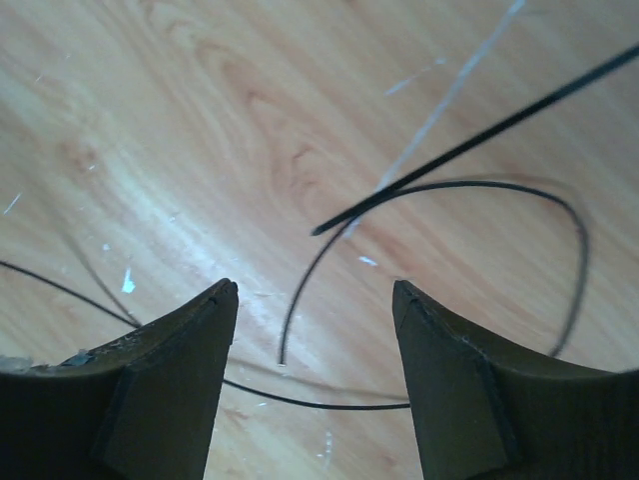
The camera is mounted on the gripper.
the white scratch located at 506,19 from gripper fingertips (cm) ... 15.6
